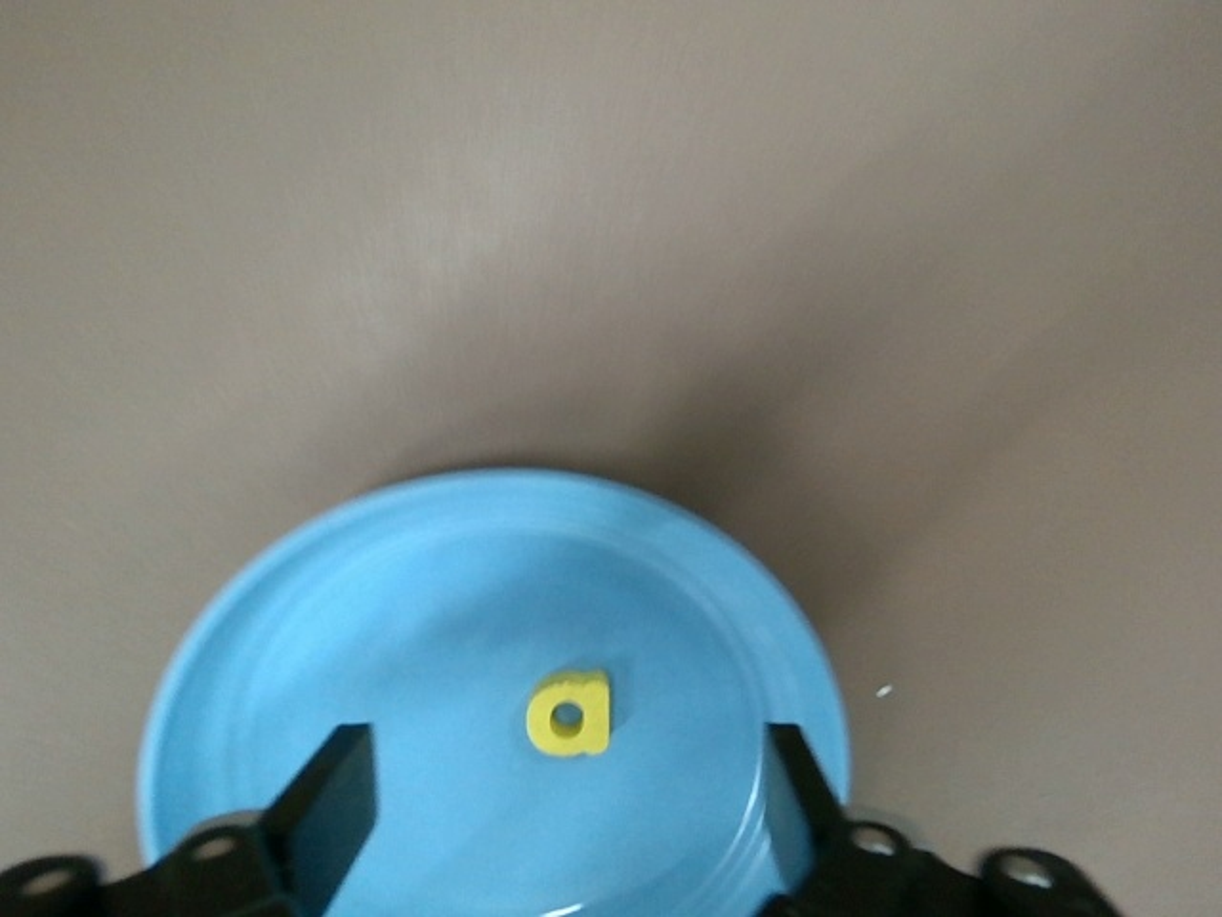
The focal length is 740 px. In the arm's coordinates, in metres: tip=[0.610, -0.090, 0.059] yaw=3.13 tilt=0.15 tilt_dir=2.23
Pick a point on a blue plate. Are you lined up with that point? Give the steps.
Blue plate: pixel (289, 631)
Going straight down, the gripper lands at: (563, 631)
Gap right in the image ≈ -0.078 m
Gap up in the image ≈ 0.006 m
Image right, in the arm's axes = (cos(yaw), sin(yaw)) = (cos(3.13), sin(3.13)) = (-1.000, 0.012)
Image up, in the arm's axes = (-sin(yaw), cos(yaw)) = (-0.012, -1.000)
Move = gap right × image right + gap up × image up = -0.078 × (-1.000, 0.012) + 0.006 × (-0.012, -1.000) = (0.078, -0.007) m
Goal = tip + move = (0.610, -0.090) + (0.078, -0.007) = (0.688, -0.097) m
Distance to move = √(0.078² + (-0.007)²) = 0.078 m
Lined up (within 0.02 m)? 0.078 ≥ 0.02, so no
